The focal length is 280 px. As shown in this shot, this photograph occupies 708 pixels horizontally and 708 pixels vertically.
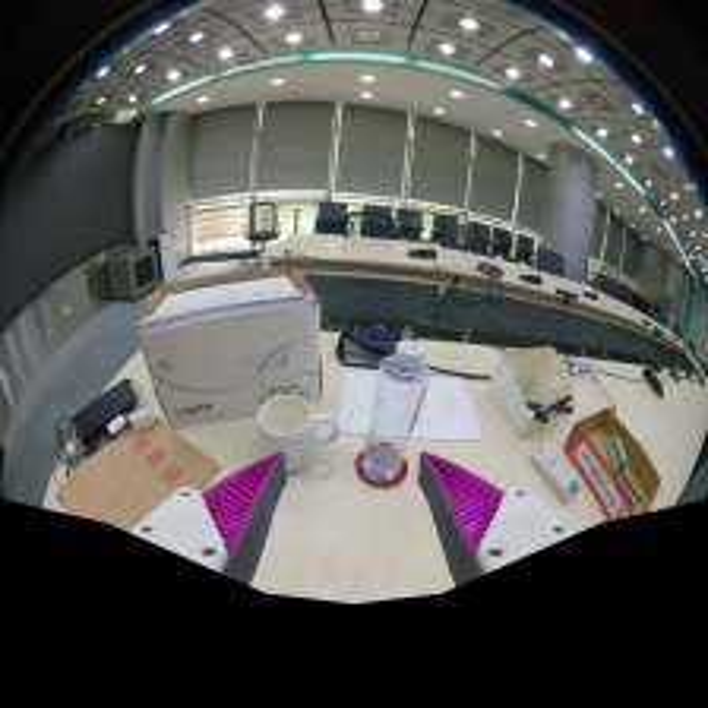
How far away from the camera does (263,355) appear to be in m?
0.440

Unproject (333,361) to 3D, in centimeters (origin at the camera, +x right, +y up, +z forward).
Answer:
(-5.5, -2.3, 68.5)

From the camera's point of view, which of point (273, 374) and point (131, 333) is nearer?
point (273, 374)

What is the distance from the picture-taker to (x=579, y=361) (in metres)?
0.802

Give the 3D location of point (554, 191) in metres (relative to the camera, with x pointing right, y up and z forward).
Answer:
(3.284, 2.663, 2.984)

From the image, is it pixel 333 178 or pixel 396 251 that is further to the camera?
pixel 333 178

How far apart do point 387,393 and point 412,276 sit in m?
1.564

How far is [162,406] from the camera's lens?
0.399 m

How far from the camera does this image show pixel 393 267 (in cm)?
169.8

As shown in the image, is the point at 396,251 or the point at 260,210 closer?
the point at 396,251

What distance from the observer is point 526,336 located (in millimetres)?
2418

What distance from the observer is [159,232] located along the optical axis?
10.154 feet

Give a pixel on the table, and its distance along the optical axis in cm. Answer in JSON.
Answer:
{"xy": [349, 523], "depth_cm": 34.4}

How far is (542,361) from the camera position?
61.8 centimetres

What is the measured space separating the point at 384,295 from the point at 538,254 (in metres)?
2.499

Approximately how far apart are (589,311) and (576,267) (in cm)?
236.9

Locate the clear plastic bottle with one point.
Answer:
(396, 415)

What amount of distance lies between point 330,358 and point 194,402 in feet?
1.165

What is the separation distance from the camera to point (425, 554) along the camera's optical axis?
0.987ft
